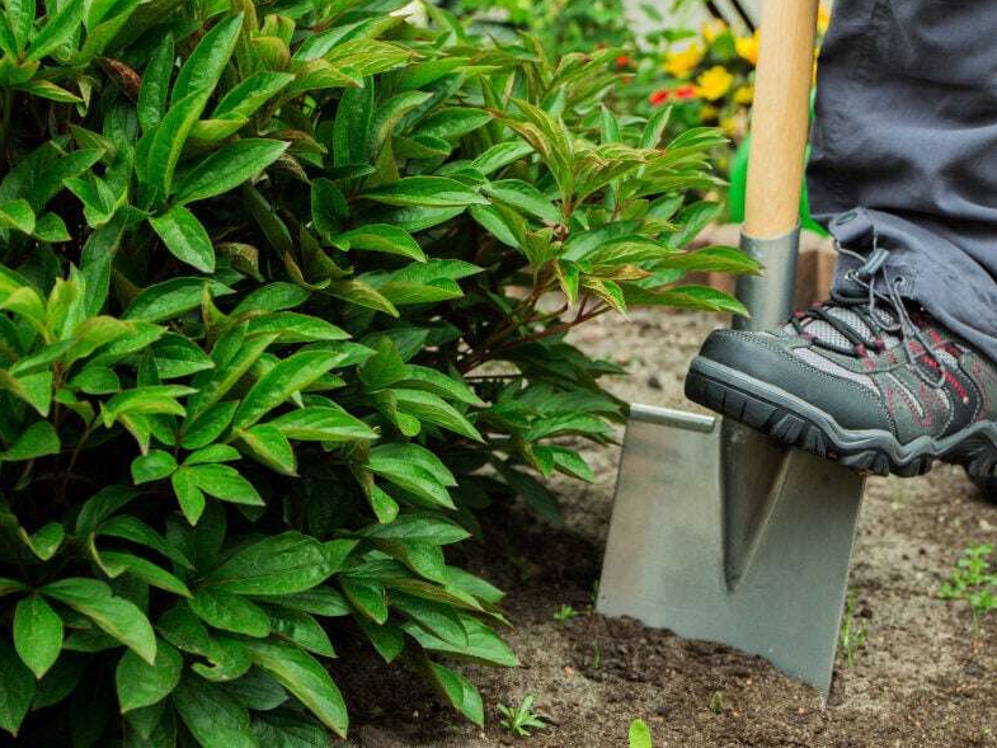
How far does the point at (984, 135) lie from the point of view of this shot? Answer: Around 1.88m.
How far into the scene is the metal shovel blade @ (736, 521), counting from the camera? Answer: Around 1.87m.
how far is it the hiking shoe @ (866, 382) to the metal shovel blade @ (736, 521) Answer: Around 0.16m.
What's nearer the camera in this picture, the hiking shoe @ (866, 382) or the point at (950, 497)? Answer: The hiking shoe @ (866, 382).
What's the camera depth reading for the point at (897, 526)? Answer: Around 2.11m.
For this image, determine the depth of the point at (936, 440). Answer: Around 1.86m.
